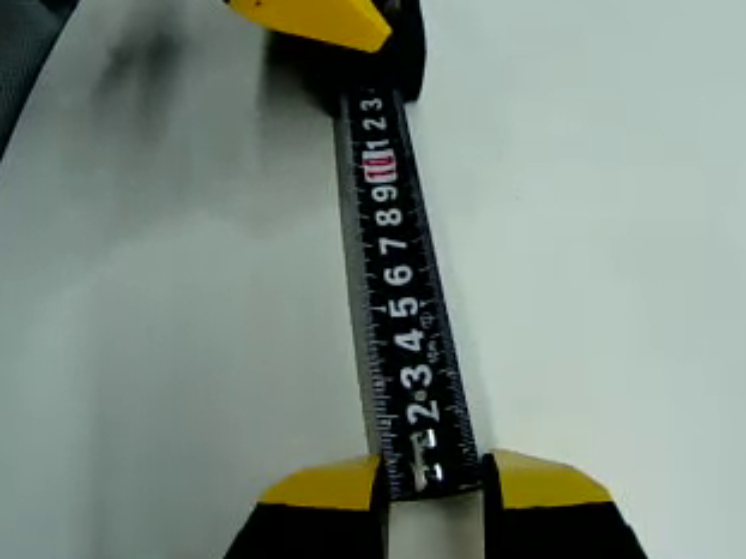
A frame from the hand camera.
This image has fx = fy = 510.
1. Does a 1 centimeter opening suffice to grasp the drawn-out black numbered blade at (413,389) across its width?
no
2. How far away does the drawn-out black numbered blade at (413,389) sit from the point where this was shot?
approximately 121 millimeters
